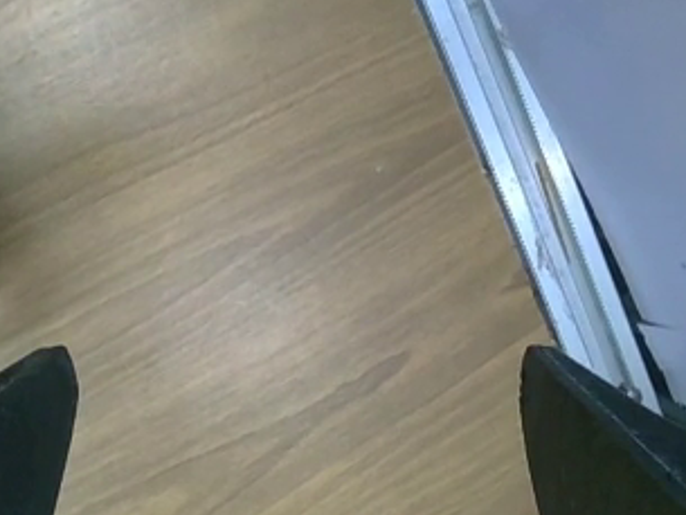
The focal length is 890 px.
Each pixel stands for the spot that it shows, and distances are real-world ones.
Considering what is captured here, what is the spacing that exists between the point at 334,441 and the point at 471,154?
13.2 cm

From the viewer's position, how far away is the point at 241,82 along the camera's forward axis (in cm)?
33.3

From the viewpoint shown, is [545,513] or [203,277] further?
[203,277]

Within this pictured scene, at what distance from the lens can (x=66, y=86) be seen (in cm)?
31.5

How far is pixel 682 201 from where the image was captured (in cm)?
35.8

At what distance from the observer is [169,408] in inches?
13.61

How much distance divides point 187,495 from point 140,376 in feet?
0.177

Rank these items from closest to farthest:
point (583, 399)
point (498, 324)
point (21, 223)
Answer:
point (583, 399), point (21, 223), point (498, 324)

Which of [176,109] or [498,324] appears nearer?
[176,109]

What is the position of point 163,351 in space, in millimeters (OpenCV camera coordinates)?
(-70, 37, 341)

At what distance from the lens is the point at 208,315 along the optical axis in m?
0.344

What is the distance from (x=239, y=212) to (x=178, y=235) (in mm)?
25

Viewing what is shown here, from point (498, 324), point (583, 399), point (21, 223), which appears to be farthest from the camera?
point (498, 324)

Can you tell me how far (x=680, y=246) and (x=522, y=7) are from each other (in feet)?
0.402

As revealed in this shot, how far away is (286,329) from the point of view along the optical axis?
354 millimetres

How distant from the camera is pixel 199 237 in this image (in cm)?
33.8

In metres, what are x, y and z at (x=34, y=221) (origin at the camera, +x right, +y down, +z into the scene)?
(-0.112, -0.013, 0.320)

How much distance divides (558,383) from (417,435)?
26.2 centimetres

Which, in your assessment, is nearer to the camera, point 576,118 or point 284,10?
point 284,10

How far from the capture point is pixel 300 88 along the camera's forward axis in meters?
0.339

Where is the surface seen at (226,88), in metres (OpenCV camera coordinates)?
(-0.044, -0.063, 0.331)

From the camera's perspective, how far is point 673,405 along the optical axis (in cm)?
45.6

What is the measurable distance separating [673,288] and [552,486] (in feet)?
0.988
